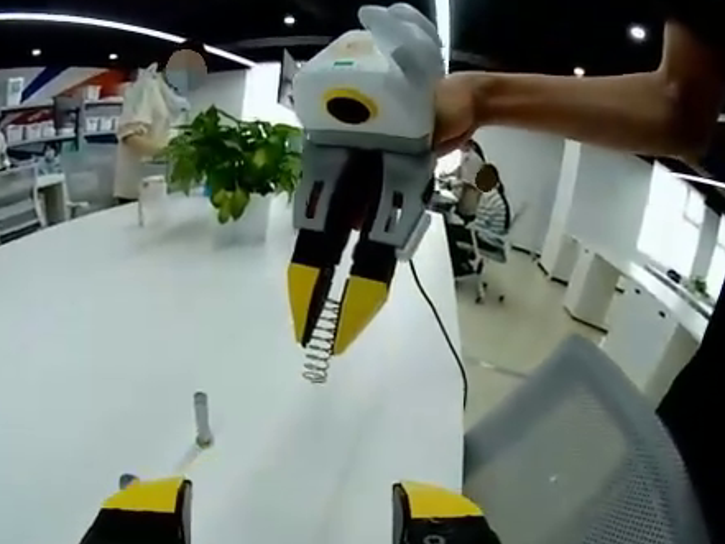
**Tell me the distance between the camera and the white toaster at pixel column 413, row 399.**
The camera can't see the white toaster from here.

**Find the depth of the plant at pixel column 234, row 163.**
Around 703 mm

